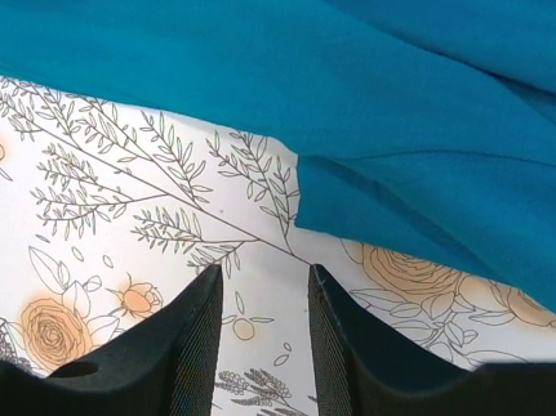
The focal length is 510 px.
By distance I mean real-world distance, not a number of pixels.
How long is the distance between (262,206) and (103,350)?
10.5cm

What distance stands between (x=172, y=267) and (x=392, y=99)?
0.110 metres

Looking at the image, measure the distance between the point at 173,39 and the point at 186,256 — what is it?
8.2cm

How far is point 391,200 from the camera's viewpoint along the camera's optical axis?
0.157m

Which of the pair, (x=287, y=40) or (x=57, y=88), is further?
(x=57, y=88)

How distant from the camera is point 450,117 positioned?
0.448 feet

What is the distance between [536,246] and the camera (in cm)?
13.1

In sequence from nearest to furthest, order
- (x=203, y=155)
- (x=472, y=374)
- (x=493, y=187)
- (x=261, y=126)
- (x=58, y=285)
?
(x=472, y=374), (x=493, y=187), (x=261, y=126), (x=203, y=155), (x=58, y=285)

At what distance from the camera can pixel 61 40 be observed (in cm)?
18.6

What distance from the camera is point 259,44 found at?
0.481ft

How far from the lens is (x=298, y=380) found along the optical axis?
196mm

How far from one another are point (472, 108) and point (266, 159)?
0.071m

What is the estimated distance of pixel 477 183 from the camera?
0.135 m

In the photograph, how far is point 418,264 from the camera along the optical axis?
171mm

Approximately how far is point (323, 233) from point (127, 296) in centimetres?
9.1

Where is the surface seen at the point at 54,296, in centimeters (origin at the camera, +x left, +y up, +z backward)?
(10.1, -4.0, -22.6)

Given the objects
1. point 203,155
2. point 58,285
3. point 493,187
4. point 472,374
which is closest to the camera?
point 472,374

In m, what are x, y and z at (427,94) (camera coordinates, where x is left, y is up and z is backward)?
(-0.040, 0.031, -0.137)

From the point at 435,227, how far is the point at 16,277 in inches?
7.38

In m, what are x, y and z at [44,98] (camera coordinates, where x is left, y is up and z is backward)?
(0.094, 0.044, -0.202)

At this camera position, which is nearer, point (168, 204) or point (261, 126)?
point (261, 126)

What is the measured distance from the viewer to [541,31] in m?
0.128

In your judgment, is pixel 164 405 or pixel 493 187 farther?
pixel 493 187
